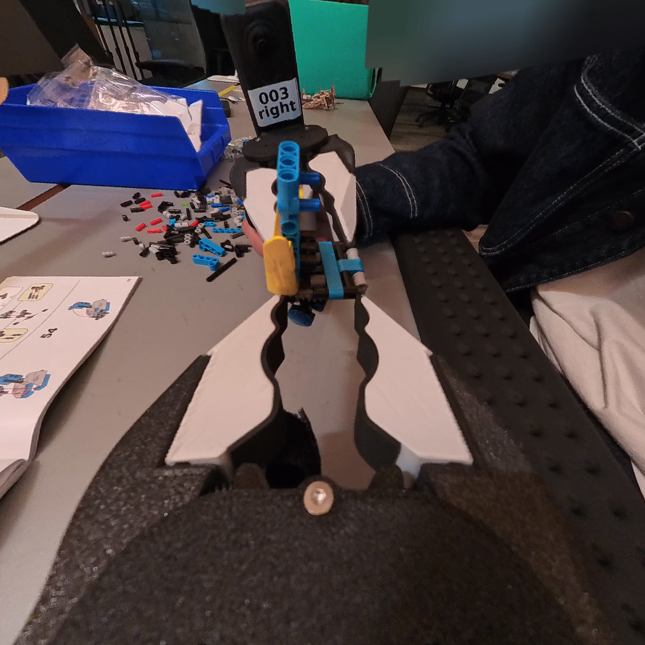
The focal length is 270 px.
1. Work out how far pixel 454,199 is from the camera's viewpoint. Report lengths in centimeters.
The camera is 34.5 centimeters from pixel 454,199.
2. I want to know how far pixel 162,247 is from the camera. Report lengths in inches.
It's about 12.8 inches away.
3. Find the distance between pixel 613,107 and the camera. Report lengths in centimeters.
About 19.3 centimeters from the camera.
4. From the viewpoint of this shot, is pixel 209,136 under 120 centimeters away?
Yes
